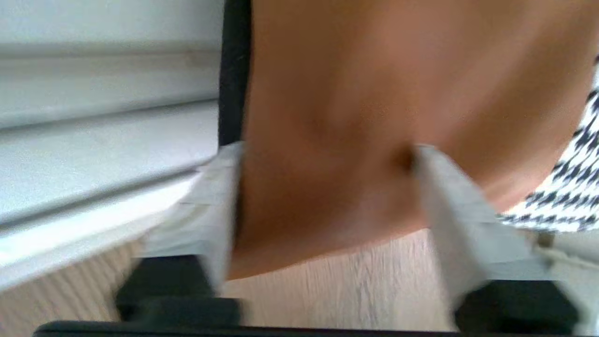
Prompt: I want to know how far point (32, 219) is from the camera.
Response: Point (32, 219) sits about 5.8 inches away.

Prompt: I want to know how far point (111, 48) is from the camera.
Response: Point (111, 48) sits about 6.2 inches away.

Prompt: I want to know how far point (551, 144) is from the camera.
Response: Point (551, 144) sits about 6.6 inches away.

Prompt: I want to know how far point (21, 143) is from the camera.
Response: Point (21, 143) sits about 5.5 inches away.

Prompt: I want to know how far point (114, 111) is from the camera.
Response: Point (114, 111) sits about 6.5 inches away.

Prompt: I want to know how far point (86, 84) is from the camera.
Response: Point (86, 84) sits about 6.1 inches away.

